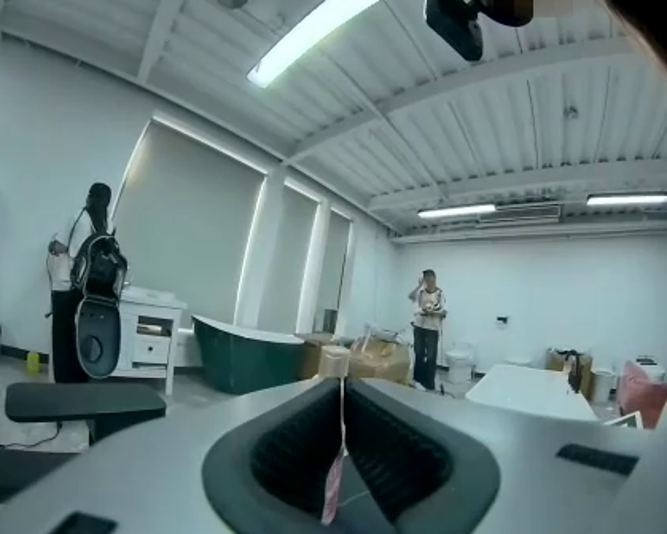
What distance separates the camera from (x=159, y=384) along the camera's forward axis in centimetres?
222.7

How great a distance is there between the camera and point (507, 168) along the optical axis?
3.089 metres

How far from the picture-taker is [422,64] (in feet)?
6.098

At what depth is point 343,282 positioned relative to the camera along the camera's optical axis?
17.389ft

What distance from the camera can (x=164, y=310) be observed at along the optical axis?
212.9 cm

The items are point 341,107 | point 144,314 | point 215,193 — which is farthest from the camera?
point 215,193

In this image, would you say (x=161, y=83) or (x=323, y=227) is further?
(x=323, y=227)

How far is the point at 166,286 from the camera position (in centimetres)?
287.8

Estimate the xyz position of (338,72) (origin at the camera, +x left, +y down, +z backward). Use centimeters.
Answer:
(-3.1, -185.9, -192.0)

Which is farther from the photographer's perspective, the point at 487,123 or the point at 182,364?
the point at 182,364

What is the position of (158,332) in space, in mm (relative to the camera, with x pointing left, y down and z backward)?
(1944, 726, -2304)

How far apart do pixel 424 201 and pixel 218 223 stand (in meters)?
3.618

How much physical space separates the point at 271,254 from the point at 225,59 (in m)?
2.781

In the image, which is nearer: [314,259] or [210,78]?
[210,78]

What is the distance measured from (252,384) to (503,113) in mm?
4405

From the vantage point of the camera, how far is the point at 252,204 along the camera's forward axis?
3713 mm

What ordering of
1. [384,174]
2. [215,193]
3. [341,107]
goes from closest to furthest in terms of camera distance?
[341,107] → [215,193] → [384,174]

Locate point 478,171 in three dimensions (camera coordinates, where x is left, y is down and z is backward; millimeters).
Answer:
(-2344, -1558, -3369)

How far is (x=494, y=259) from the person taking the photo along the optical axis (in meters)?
4.489

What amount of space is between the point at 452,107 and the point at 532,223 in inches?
124.05

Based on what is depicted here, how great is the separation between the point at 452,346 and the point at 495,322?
1.026m

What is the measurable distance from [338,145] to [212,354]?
338.2 centimetres

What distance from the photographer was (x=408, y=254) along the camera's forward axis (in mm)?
5832
